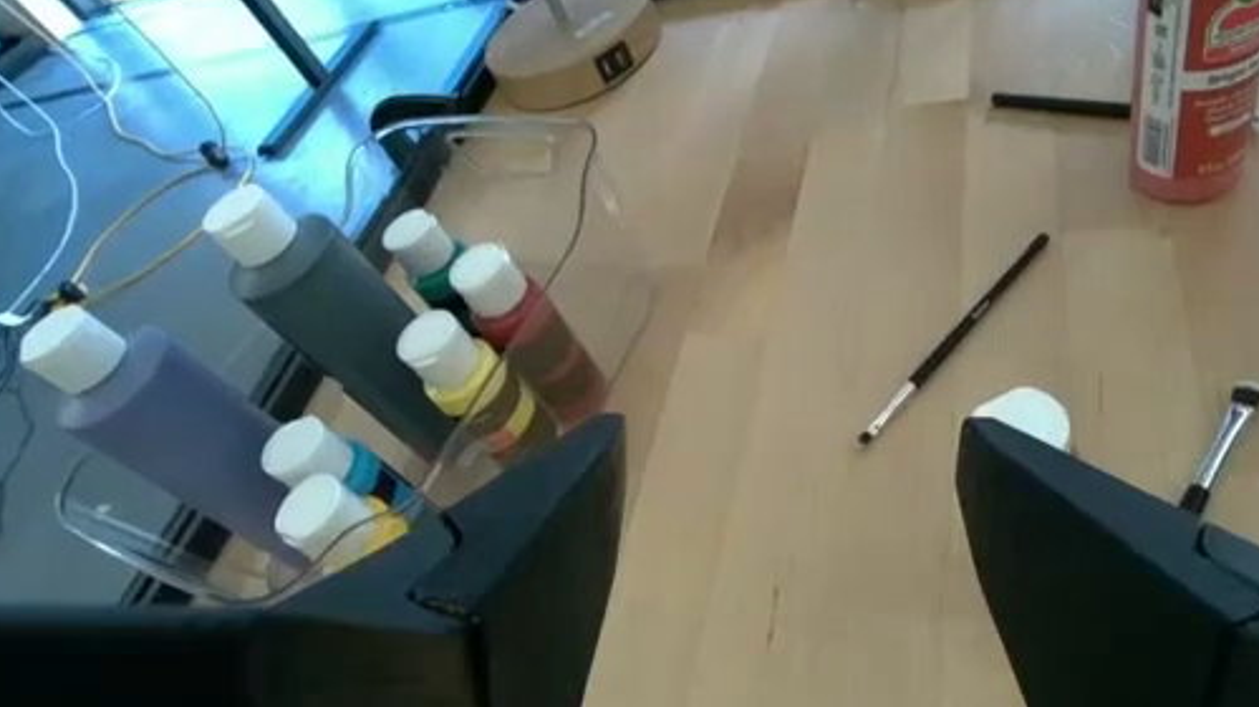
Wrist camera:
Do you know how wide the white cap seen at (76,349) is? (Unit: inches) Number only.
1.2
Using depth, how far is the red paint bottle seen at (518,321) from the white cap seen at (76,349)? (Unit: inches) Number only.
6.5
